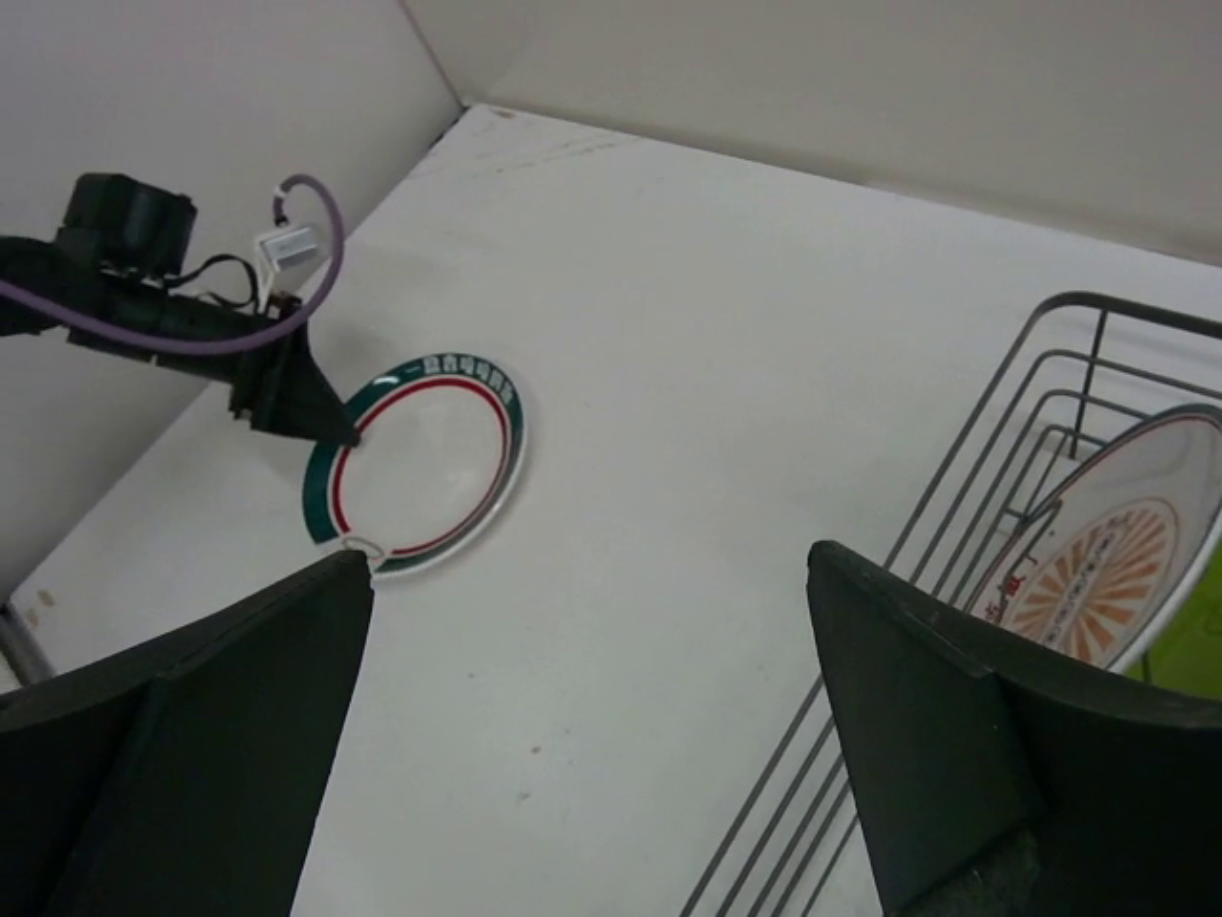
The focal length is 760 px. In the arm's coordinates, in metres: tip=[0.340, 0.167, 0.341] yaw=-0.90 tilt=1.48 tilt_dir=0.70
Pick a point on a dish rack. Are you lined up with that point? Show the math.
Dish rack: pixel (1096, 362)
Spot straight below the gripper: (787, 824)
Offset right in the picture ≈ 0.197 m
Offset up in the picture ≈ 0.195 m
Picture right, in the arm's axes = (cos(yaw), sin(yaw)) = (cos(-0.90), sin(-0.90)) = (0.622, -0.783)
Picture up, in the arm's axes = (-sin(yaw), cos(yaw)) = (0.783, 0.622)
Move = offset right × picture right + offset up × picture up = 0.197 × (0.622, -0.783) + 0.195 × (0.783, 0.622) = (0.275, -0.033) m
Target = tip + move = (0.340, 0.167) + (0.275, -0.033) = (0.615, 0.134) m
Distance to move = √(0.275² + (-0.033)²) = 0.277 m
Lined up (within 0.02 m)? 0.277 ≥ 0.02, so no
